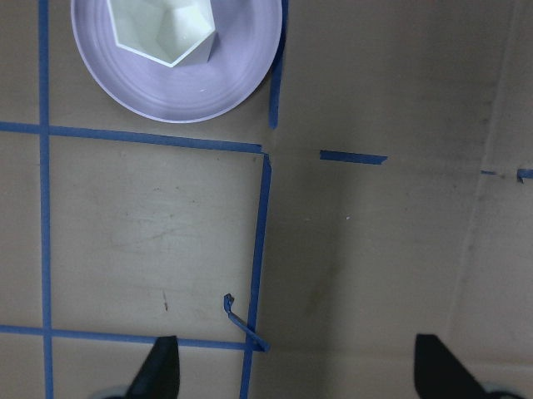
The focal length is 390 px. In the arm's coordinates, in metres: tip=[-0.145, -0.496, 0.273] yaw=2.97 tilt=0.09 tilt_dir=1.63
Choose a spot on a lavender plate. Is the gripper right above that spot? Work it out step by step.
Lavender plate: at (191, 93)
Where the gripper would land: (274, 203)
Error right in the image: about -0.085 m
Error up in the image: about 0.119 m
Image right, in the arm's axes = (cos(yaw), sin(yaw)) = (cos(2.97), sin(2.97)) = (-0.985, 0.171)
Image up, in the arm's axes = (-sin(yaw), cos(yaw)) = (-0.171, -0.985)
Move = error right * image right + error up * image up = -0.085 * (-0.985, 0.171) + 0.119 * (-0.171, -0.985) = (0.063, -0.132) m
Goal = tip + move = (-0.145, -0.496) + (0.063, -0.132) = (-0.082, -0.628) m
Length of the move = sqrt(0.063^2 + (-0.132)^2) = 0.146 m
Lined up (within 0.02 m)? 0.146 >= 0.02, so no
